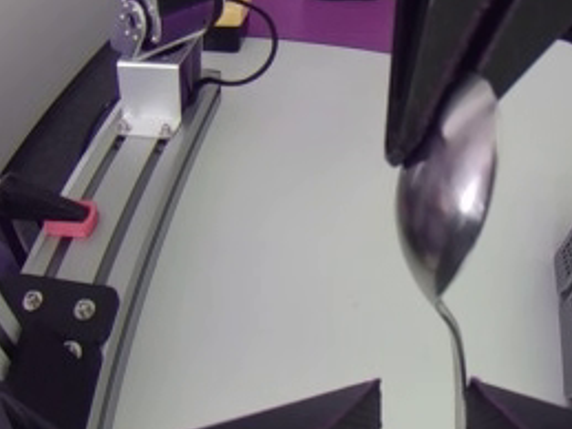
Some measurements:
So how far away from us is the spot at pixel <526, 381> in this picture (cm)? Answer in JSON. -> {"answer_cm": 30.8}
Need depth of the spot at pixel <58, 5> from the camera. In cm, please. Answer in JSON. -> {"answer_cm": 177.2}
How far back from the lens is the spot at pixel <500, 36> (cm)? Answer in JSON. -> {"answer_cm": 7.4}
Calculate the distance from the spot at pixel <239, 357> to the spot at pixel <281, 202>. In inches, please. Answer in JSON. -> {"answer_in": 5.8}
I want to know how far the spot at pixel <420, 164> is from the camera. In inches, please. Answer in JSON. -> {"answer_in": 2.9}
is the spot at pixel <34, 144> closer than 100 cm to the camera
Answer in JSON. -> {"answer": false}
